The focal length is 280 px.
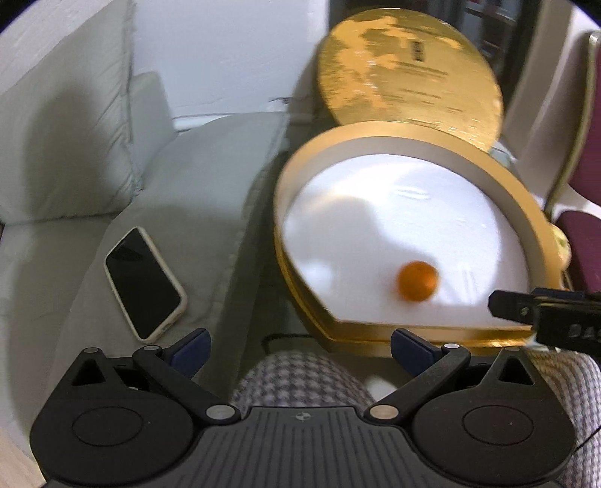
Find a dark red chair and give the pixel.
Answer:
(586, 240)

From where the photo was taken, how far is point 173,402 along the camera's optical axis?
61 mm

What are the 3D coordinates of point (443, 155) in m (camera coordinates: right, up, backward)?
(0.220, 0.173, -0.380)

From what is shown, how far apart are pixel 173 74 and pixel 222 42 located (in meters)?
0.137

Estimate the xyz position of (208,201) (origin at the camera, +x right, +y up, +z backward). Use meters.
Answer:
(-0.133, 0.090, -0.369)

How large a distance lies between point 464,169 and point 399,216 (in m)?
0.162

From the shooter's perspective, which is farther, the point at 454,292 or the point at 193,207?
the point at 193,207

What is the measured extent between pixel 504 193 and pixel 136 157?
642 millimetres

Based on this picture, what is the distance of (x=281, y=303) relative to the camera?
1.064ft

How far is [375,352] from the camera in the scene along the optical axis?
235 millimetres

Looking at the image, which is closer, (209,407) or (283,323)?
(209,407)

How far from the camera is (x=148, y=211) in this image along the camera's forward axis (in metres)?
0.370

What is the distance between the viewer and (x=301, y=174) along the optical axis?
347 millimetres

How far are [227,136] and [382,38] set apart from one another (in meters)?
0.338

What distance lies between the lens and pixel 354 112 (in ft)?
1.311

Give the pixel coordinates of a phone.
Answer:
(145, 283)

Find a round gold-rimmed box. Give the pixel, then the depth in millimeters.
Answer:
(297, 165), 326 millimeters

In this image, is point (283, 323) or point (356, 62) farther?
point (356, 62)

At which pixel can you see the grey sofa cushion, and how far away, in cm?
(195,180), 39.4 cm

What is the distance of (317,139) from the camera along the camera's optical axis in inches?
13.19

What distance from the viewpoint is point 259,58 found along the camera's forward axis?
42.3 cm
